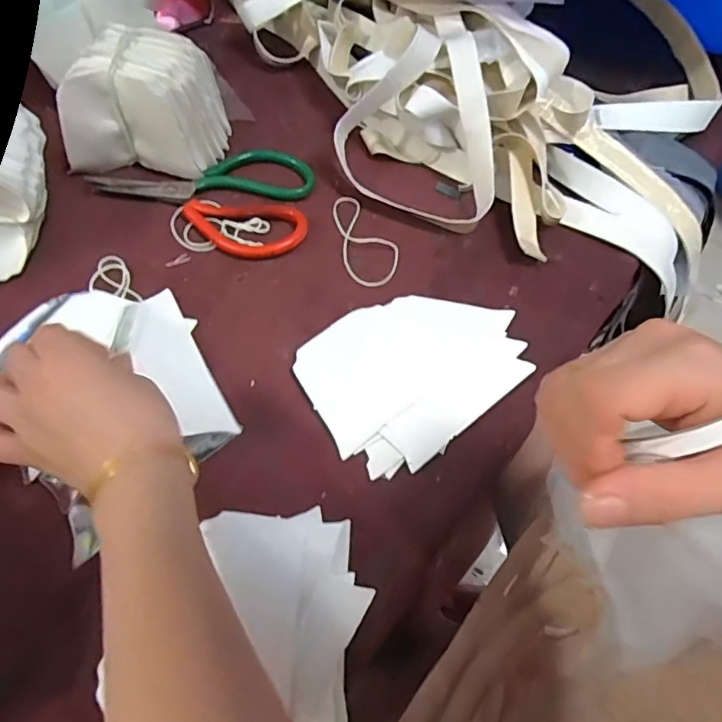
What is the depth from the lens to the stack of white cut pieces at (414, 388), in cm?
39.9
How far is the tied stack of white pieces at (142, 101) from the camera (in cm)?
45.1
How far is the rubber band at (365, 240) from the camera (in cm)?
45.5
